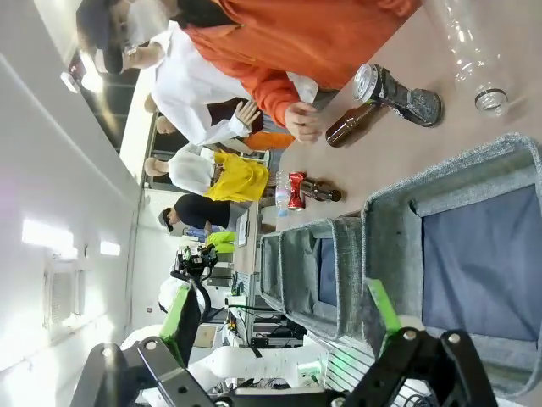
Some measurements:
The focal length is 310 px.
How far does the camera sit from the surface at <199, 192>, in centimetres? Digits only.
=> 256
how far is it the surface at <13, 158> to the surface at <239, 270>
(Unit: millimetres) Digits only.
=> 2249
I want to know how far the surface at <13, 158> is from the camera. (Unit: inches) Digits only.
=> 63
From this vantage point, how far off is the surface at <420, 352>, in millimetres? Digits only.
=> 89
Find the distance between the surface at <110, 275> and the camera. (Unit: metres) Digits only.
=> 3.89
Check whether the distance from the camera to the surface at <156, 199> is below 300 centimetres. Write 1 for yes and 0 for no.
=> 0
